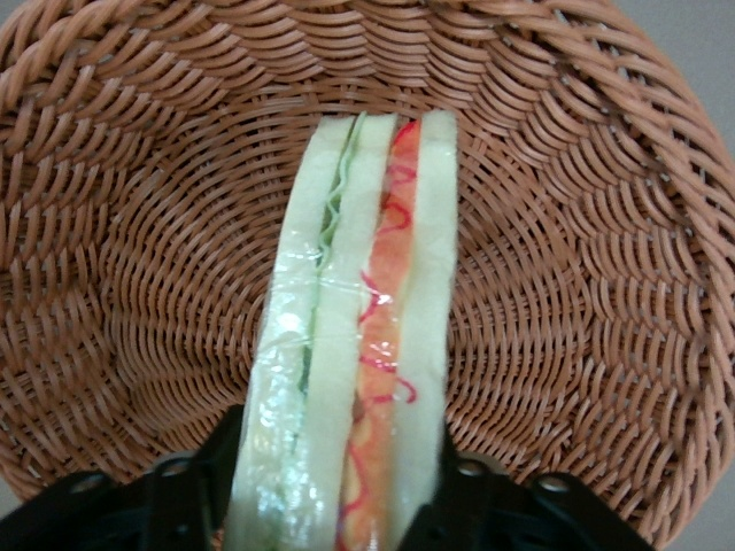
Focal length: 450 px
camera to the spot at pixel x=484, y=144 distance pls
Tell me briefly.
Roughly 16.5 centimeters from the viewpoint.

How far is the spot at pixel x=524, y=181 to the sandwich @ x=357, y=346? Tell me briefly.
9.9 centimeters or so.

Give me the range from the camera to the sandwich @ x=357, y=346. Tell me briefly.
About 11.4 centimeters from the camera.

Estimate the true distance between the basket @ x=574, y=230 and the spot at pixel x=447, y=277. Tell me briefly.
I'd say 8.0 centimeters.

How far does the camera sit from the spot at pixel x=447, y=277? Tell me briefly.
Its depth is about 12.2 centimeters.

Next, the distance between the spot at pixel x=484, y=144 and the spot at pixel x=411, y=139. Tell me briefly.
3.9 centimeters

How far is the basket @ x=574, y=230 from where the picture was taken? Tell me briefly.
17.3 centimeters, roughly.

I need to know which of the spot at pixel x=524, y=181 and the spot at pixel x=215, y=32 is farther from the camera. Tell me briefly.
The spot at pixel x=524, y=181 sits farther back.

